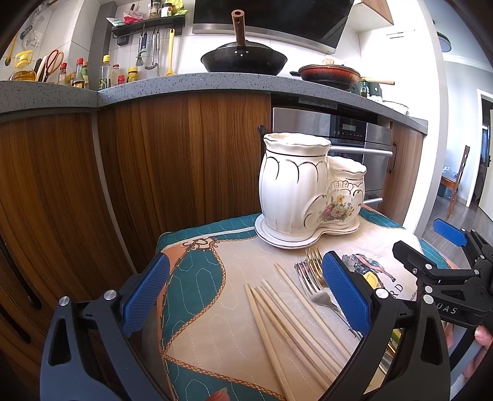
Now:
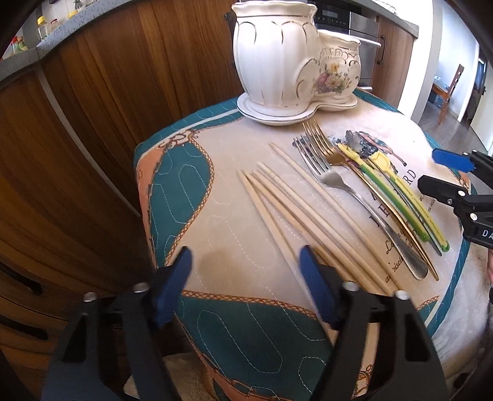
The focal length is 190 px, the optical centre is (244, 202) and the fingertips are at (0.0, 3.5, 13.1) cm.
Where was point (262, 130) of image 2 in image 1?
[272, 251]
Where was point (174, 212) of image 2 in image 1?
[187, 304]
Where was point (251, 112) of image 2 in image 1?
[265, 234]
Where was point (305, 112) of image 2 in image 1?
[310, 239]
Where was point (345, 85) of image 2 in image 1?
[348, 213]
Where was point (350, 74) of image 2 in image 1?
[353, 203]
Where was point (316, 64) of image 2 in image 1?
[324, 199]
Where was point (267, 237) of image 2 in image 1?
[257, 339]
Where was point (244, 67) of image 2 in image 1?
[265, 196]
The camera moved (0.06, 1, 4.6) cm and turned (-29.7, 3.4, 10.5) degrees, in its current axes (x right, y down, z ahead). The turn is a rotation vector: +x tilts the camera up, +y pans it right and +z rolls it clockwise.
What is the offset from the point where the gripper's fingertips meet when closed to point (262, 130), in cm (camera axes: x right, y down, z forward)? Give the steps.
Same point in image 1: (272, 251)
Lens distortion: too large to triangulate
Estimated depth ≈ 21.4 cm
Right of the camera ≈ 2.2 cm
Down from the camera ≈ -8.5 cm
From the fingertips = (right, down, depth) - fingertips = (2.2, -8.5, 21.4) - (0.0, 3.5, 13.1) = (2.2, -12.0, 8.3) cm
Between the fingers? no
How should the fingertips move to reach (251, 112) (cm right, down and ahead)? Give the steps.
Same point in image 1: (265, 234)
Lens distortion: too large to triangulate
Estimated depth ≈ 20.4 cm
Right of the camera ≈ 0.9 cm
Down from the camera ≈ -10.5 cm
From the fingertips = (right, down, depth) - fingertips = (0.9, -10.5, 20.4) - (0.0, 3.5, 13.1) = (0.9, -14.0, 7.3) cm
Between the fingers? no
